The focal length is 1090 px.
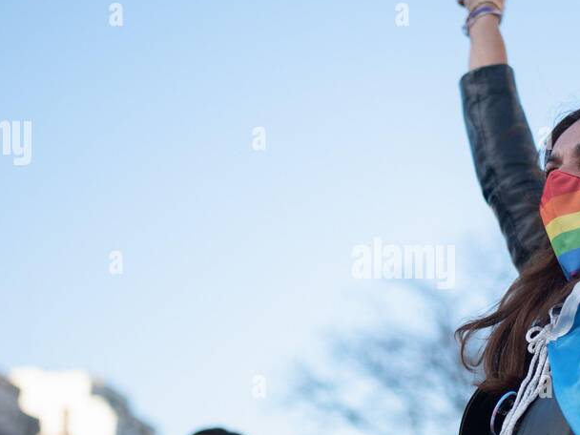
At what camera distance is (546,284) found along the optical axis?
1.93m

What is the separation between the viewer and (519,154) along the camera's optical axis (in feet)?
7.83

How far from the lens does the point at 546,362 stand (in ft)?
5.48

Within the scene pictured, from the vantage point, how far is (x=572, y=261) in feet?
5.82

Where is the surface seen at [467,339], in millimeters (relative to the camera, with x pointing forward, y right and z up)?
(2083, 344, -234)

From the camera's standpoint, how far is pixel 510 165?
7.84 ft

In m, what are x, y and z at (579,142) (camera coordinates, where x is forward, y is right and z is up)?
(1.93, 0.52, 0.14)

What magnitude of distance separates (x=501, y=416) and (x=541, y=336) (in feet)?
0.58

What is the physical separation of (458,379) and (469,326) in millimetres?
19694

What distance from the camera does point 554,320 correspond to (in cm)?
166

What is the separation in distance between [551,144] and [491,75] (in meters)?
0.54

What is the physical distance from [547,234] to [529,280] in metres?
0.10

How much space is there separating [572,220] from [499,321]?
265 mm

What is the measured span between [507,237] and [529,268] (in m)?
0.33

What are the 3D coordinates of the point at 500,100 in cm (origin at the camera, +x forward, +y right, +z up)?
(248, 48, 27)

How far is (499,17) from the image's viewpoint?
2.77 m

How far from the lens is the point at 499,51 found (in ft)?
8.67

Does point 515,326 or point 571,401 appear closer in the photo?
point 571,401

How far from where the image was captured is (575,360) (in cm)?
153
